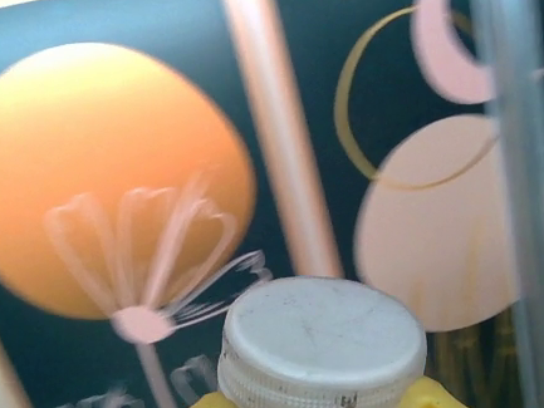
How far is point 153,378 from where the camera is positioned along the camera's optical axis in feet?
1.719

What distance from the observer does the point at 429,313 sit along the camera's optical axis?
0.570 m

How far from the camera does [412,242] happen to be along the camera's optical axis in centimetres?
55.0

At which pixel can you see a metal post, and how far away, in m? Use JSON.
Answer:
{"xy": [519, 185], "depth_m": 0.539}

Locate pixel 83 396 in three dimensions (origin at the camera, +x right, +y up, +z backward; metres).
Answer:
(-0.196, -0.200, -0.514)

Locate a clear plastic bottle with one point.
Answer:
[320,354]

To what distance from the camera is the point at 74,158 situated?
18.66 inches

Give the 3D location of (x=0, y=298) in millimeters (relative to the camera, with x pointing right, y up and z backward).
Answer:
(-259, -91, -484)

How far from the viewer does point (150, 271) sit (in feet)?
1.654

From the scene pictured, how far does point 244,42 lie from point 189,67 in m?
0.057

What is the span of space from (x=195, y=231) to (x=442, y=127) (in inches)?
11.24

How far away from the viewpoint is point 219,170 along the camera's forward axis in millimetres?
498

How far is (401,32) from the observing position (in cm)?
50.6

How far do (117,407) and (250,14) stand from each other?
42.1 cm

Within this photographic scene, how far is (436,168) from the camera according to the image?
0.539 metres

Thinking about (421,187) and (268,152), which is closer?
(268,152)

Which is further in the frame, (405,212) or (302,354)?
(405,212)

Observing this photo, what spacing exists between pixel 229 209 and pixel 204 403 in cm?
42.5

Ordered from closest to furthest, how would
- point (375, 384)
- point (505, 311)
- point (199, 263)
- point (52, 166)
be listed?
point (375, 384) → point (52, 166) → point (199, 263) → point (505, 311)
